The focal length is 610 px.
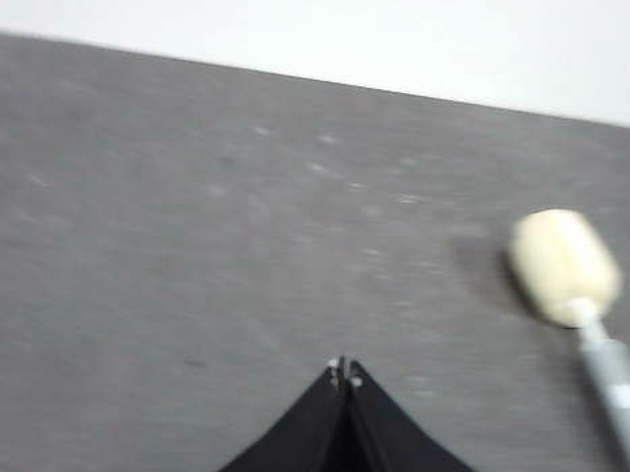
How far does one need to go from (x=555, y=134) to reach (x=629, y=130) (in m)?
0.15

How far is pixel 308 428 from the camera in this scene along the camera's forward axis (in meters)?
0.10

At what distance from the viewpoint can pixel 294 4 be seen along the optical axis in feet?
2.25

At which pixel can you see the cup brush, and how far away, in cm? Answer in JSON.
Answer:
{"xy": [590, 327], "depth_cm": 35.9}

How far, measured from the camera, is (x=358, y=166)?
0.54 metres

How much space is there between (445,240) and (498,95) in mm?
380

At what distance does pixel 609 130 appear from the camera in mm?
778

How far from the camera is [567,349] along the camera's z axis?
35.9 centimetres

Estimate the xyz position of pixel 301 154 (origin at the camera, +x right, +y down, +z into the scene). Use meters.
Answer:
(-0.012, -0.071, 0.538)

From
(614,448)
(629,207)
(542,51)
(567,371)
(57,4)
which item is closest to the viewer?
(614,448)

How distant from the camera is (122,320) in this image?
0.31 meters

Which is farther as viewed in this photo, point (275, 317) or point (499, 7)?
point (499, 7)

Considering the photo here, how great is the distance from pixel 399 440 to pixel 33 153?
0.42 meters

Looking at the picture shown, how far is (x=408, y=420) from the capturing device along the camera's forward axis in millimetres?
101

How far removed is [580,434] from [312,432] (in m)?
0.25

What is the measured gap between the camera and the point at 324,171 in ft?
1.69

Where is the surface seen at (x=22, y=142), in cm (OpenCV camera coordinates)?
(-21.1, -6.7, 45.9)

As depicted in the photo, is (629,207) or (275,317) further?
(629,207)
